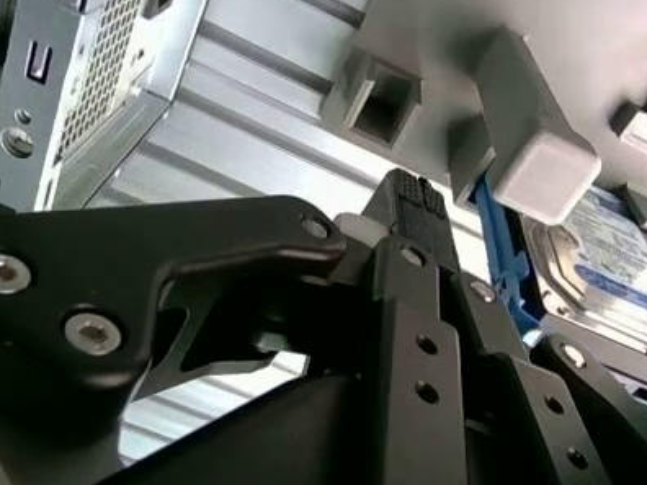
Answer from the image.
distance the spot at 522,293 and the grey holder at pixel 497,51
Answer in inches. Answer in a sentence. The distance of the spot at 522,293 from the grey holder at pixel 497,51 is about 5.4 in.
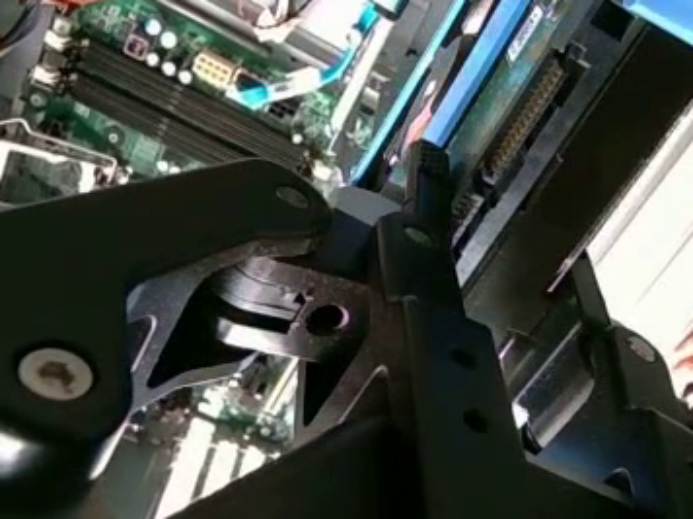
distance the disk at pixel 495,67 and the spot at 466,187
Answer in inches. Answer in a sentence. The distance of the disk at pixel 495,67 from the spot at 466,187 is about 1.2 in.
